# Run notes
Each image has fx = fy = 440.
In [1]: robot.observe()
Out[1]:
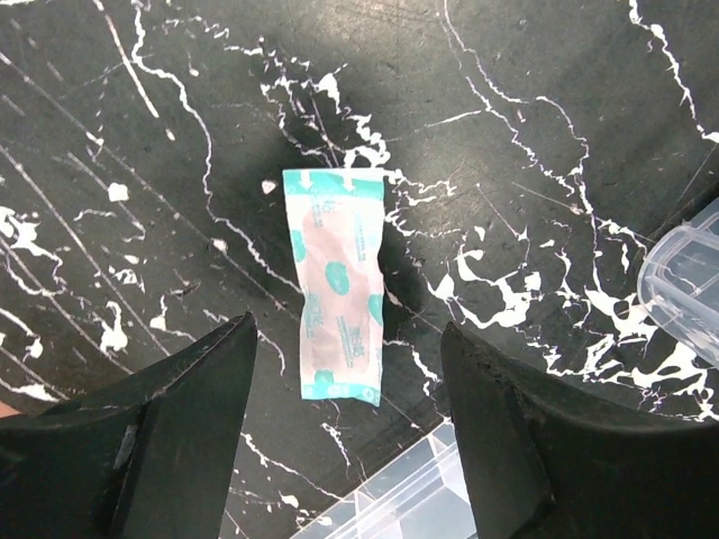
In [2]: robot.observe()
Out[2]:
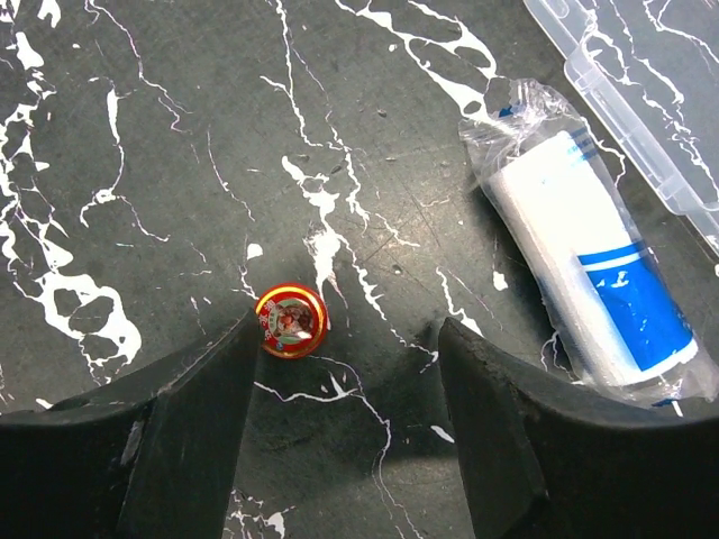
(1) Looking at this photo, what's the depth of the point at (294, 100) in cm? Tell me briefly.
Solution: 16.3 centimeters from the camera.
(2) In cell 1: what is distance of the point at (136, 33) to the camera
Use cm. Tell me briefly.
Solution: 12.5 centimeters.
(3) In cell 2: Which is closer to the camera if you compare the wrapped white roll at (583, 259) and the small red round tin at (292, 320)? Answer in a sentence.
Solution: The wrapped white roll is in front.
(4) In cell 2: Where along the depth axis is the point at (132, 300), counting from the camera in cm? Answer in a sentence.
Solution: Its depth is about 15.8 centimeters.
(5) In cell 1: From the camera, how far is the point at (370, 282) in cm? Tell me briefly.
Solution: Approximately 15.2 centimeters.
